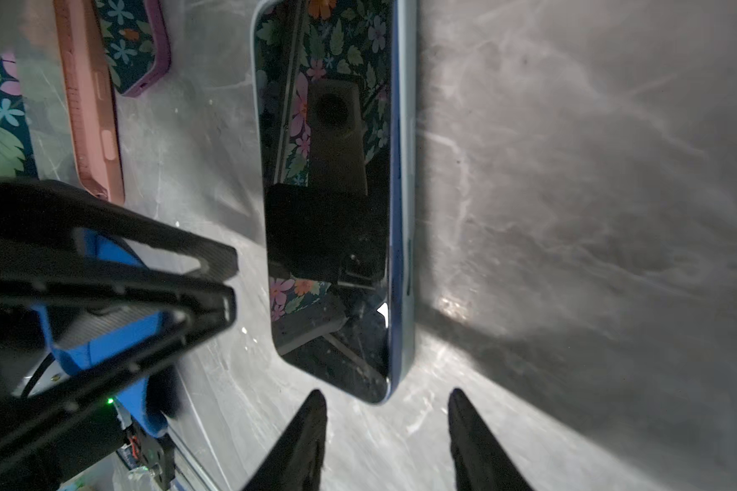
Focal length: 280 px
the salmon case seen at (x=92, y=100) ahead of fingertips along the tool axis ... 176 millimeters.
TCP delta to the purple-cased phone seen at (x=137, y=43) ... Left by 151 millimeters, then up by 112 millimeters, then forward by 149 millimeters.
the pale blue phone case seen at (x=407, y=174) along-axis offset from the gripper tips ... 34 millimeters.
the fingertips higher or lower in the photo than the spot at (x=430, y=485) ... Higher.
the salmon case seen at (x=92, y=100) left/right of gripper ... Left.
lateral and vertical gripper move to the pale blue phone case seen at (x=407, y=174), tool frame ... Right by 10 millimeters, then up by 64 millimeters.
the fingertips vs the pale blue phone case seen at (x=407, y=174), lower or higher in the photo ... Lower.
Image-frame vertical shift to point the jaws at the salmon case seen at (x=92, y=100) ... Up.
